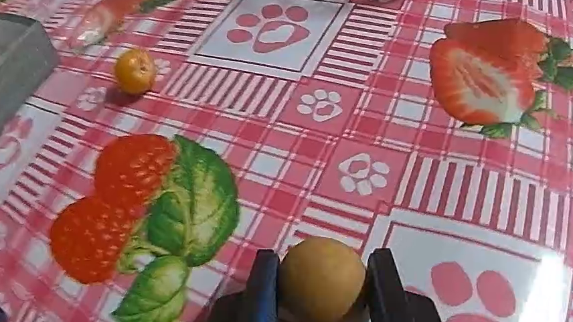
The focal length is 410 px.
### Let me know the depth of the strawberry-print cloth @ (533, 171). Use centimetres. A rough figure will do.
Around 15 centimetres.

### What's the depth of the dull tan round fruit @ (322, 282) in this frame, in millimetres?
Depth: 109 millimetres.

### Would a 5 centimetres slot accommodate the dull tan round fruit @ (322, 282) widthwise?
yes

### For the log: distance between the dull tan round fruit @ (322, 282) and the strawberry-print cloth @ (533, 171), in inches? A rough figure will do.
4 inches

